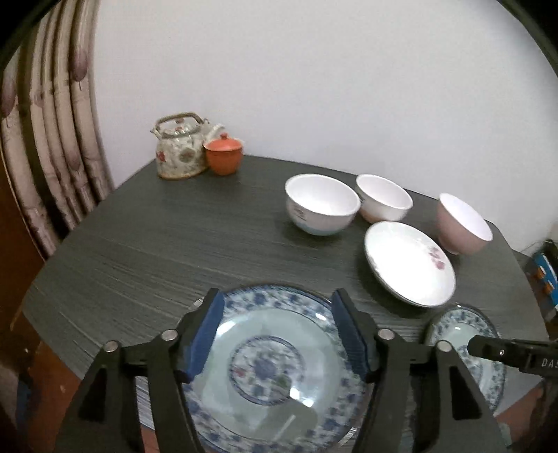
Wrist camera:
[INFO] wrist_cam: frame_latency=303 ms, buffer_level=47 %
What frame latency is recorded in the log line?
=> The recorded frame latency is 303 ms.
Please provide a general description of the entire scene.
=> A dark grey tabletop holds a patterned teapot, a small orange lidded vessel, several white bowls or cups, a white oval dish and plates with blue-patterned rims. Dark gripper fingers extend into the view from the bottom and right edges. A draped curtain hangs on the left, and a pale wall stands behind the table.
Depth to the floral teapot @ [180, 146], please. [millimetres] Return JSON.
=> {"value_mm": 398}
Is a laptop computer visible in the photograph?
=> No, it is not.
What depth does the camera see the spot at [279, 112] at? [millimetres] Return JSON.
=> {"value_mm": 476}
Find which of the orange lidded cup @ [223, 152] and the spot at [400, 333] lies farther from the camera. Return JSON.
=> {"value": "orange lidded cup @ [223, 152]"}
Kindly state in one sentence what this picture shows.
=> The picture shows assorted tableware arranged on a dark grey table, with dark gripper fingers in the foreground.
